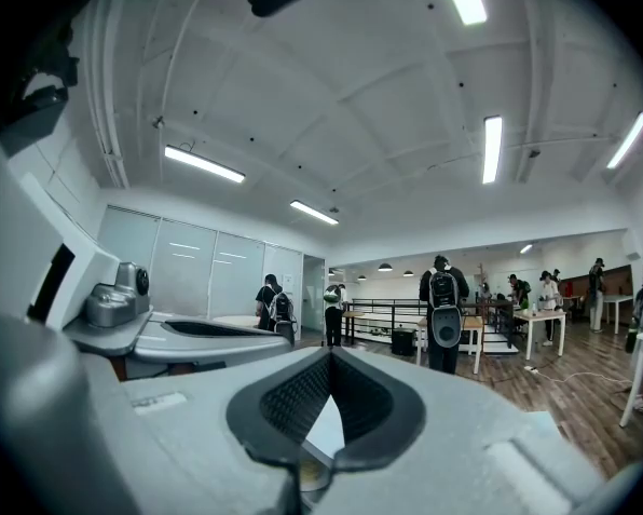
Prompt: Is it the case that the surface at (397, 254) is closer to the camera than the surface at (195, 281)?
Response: no

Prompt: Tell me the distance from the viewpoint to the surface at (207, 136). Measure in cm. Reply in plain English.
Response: 219 cm, roughly.

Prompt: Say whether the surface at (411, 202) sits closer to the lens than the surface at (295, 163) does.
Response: no

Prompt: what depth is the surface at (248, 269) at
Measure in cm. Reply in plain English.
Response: The surface at (248, 269) sits about 341 cm away.

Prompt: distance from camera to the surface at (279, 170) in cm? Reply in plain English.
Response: That's 300 cm.

